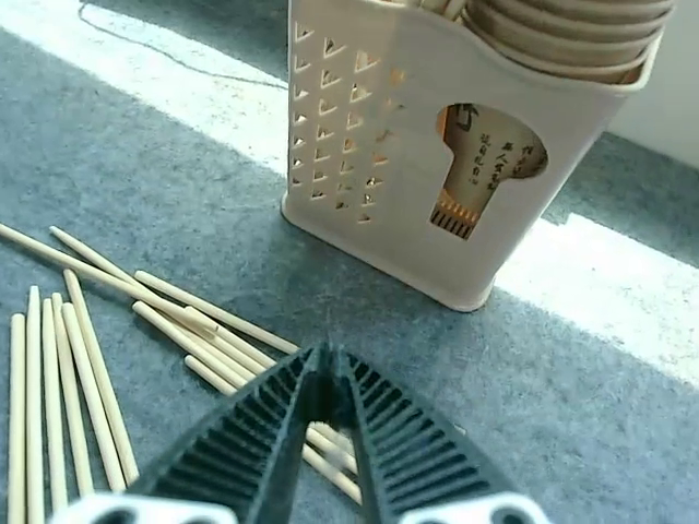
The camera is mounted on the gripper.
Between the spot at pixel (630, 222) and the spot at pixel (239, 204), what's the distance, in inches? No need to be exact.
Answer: ~11 inches
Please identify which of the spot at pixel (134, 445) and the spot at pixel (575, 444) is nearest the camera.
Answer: Pretty sure it's the spot at pixel (134, 445).
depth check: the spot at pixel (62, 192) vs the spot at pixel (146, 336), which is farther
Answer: I think the spot at pixel (62, 192).
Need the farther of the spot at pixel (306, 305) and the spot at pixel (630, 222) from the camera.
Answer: The more distant is the spot at pixel (630, 222).
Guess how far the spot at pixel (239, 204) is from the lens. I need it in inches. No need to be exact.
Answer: 12 inches, roughly.
